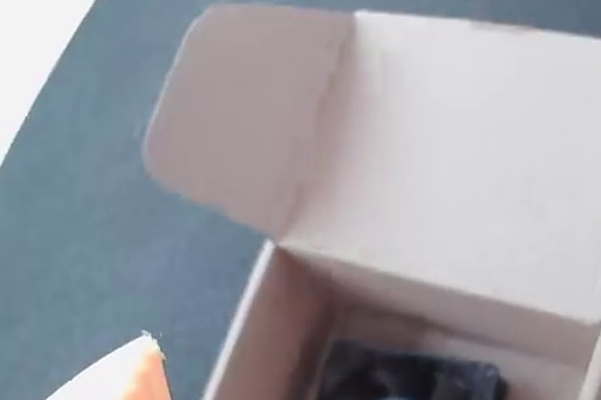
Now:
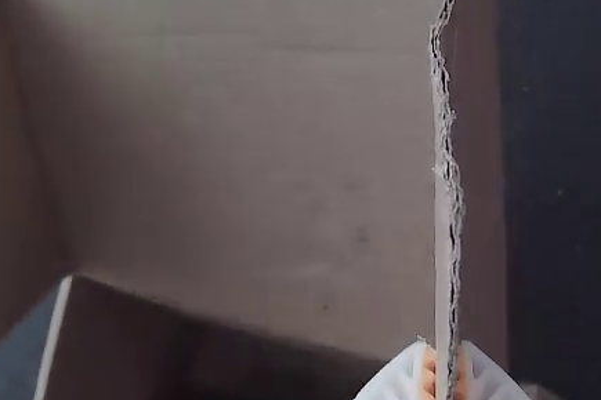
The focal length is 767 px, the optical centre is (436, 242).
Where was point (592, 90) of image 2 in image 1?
out of view
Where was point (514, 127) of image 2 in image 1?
hidden
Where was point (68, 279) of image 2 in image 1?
[268, 248]
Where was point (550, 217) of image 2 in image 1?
out of view
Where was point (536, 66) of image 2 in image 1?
out of view
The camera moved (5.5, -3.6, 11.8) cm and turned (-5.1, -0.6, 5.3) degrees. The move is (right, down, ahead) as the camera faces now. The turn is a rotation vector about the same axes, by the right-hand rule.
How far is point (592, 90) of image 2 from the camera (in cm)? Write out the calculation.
Same point in image 1: out of view, so can't triangulate
Depth ≈ 31.0 cm
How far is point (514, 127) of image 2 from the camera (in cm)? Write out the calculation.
Same point in image 1: hidden, so can't triangulate
Depth ≈ 31.6 cm
